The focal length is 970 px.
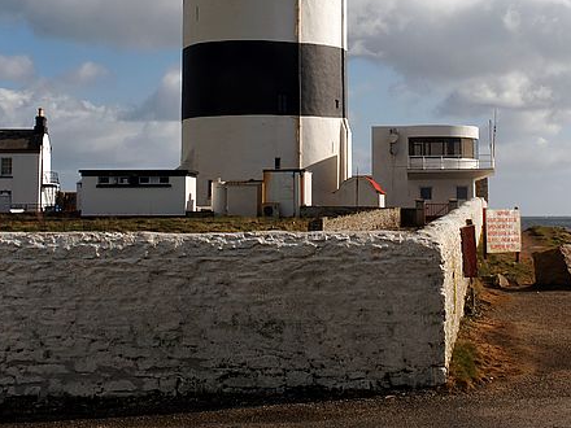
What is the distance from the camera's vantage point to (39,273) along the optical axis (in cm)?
1021

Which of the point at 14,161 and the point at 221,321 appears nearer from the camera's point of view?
the point at 221,321

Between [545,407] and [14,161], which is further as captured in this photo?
[14,161]

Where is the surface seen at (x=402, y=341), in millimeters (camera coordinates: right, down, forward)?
(1222, 1323, 10095)

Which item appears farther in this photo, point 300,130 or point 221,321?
point 300,130

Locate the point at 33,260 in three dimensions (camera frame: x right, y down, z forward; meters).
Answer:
(-2.59, 0.46, 10.23)

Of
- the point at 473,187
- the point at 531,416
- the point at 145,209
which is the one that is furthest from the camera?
the point at 473,187

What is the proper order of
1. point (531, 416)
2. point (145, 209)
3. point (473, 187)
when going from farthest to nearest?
point (473, 187), point (145, 209), point (531, 416)

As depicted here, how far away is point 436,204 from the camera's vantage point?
40.7m

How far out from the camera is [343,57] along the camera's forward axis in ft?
125

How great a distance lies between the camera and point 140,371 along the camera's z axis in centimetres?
1019

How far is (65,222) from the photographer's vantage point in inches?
1260

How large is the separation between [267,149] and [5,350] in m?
26.1

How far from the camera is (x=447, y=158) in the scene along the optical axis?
149 ft

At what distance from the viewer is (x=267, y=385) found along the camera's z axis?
1016 centimetres

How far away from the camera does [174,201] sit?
35.8 metres

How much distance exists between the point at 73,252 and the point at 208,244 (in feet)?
4.54

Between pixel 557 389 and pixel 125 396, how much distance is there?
4527mm

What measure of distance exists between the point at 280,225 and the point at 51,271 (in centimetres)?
1860

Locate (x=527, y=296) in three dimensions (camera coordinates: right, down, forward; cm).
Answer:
(507, 173, 2013)

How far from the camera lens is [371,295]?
1009cm

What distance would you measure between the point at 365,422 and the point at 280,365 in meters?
1.39

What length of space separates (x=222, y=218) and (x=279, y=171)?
3.47 meters
